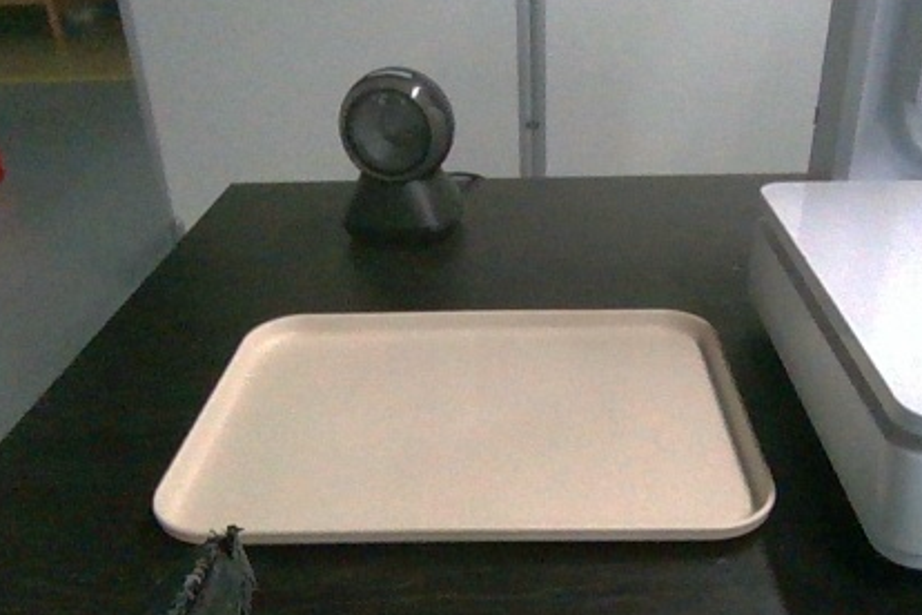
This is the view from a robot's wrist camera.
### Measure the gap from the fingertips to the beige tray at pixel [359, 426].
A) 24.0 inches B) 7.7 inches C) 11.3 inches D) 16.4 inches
D

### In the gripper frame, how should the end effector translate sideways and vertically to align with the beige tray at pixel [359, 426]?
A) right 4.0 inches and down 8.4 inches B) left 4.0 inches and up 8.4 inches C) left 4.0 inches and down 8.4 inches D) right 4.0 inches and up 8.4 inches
C

